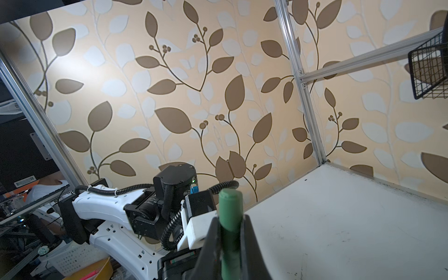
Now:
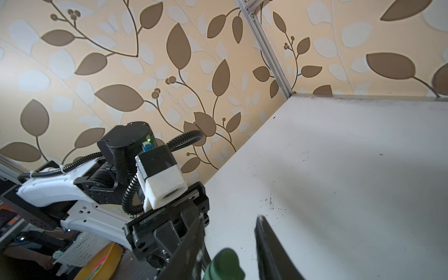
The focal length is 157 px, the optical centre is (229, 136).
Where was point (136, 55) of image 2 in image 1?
[199, 90]
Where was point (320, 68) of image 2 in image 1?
[365, 148]
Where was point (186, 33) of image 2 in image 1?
[245, 84]
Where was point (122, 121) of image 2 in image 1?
[166, 140]
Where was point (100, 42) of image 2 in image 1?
[176, 72]
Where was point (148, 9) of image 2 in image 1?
[221, 59]
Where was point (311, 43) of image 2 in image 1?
[359, 123]
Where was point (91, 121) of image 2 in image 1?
[142, 132]
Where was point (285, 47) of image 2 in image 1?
[330, 118]
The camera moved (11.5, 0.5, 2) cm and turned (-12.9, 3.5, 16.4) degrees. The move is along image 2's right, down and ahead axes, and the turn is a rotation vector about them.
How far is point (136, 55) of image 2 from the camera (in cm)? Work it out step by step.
Match in image 1: (199, 90)
Lens distortion: small, but non-square pixels can throw off triangulation
Estimated depth ≈ 58.7 cm
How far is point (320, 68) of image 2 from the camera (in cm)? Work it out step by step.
Match in image 1: (365, 148)
Lens distortion: small
With the camera's turn undone = (365, 148) rotated by (12.9, -3.5, -16.4) degrees = (346, 76)
Disparity in x = 346 − 320 = 26 px
Pixels from centre = 346 − 229 = 117 px
Depth = (focal length × move right − pixels from centre × move ahead) / disparity = (157 × 11.5 − 117 × 2) / 26 = (1805.5 − 234) / 26 = 1571.5 / 26 = 60.4 cm
